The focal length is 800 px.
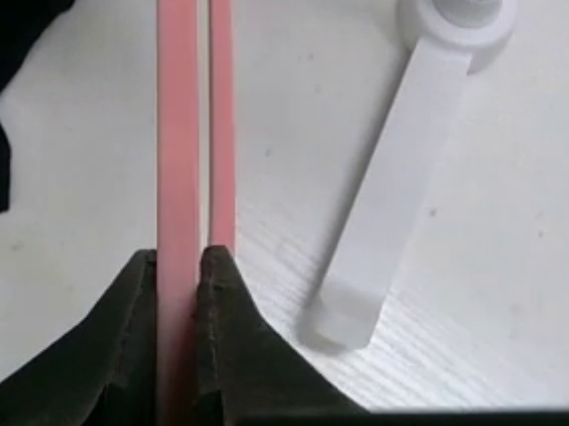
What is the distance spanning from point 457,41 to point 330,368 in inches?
6.84

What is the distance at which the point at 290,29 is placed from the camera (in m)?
0.421

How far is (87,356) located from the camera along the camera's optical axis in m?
0.093

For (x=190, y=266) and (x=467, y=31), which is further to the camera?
(x=467, y=31)

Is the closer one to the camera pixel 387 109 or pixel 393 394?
pixel 393 394

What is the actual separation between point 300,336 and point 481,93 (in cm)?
16.3

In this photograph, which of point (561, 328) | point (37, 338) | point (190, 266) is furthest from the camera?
point (561, 328)

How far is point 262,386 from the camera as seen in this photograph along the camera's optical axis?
8.5cm

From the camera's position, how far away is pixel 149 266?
13.1cm

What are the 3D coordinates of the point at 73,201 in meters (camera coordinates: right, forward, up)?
(-0.103, 0.380, 0.005)

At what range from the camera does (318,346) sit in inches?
15.04

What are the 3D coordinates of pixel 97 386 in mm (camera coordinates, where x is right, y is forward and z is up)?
(-20, 84, -18)

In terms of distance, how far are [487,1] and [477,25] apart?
0.053ft

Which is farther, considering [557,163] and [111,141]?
[557,163]

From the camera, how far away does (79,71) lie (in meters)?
0.397

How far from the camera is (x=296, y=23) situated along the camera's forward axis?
423mm

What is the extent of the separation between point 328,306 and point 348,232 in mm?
43

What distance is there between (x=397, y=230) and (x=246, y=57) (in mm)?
120

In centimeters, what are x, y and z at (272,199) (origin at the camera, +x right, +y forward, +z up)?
(-0.7, 39.6, 0.7)

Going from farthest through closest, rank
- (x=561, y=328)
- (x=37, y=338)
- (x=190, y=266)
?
(x=561, y=328) → (x=37, y=338) → (x=190, y=266)

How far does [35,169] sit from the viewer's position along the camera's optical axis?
0.381 metres

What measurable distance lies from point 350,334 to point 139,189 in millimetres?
123

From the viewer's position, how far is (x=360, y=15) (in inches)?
16.95
